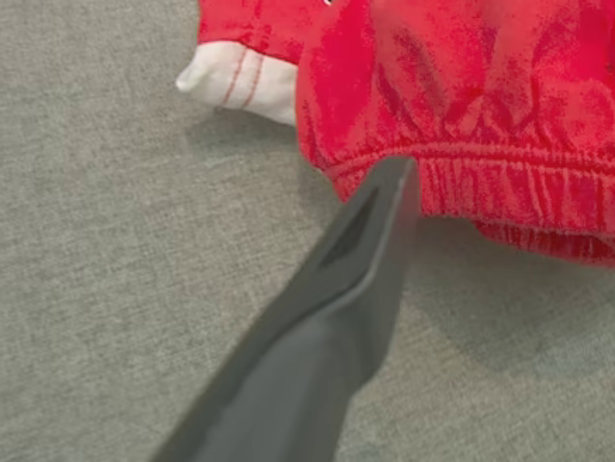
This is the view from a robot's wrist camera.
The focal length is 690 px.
Measured from the camera, the point at (583,83) is fourteen centimetres away.
Measured from the camera, the point at (269,279) is twenty centimetres away.
Measured from the camera, the garment at pixel (535,9) is fourteen centimetres away.
Measured from the camera, the point at (301,103) is nineteen centimetres away.
Measured from the camera, the point at (363,221) is nine centimetres away.
